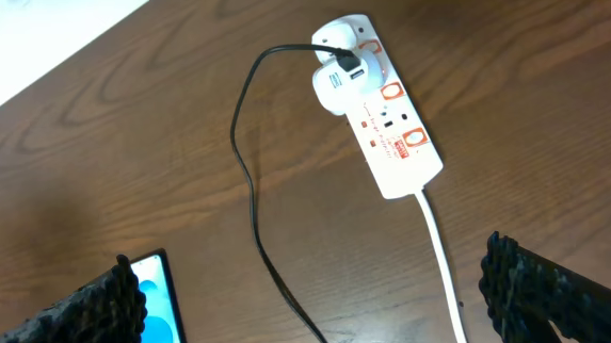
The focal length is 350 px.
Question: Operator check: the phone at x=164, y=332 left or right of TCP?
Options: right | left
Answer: left

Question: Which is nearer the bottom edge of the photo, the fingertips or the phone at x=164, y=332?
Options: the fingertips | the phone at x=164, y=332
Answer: the phone at x=164, y=332

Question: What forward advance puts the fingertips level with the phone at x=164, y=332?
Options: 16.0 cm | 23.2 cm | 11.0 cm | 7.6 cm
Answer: 23.2 cm

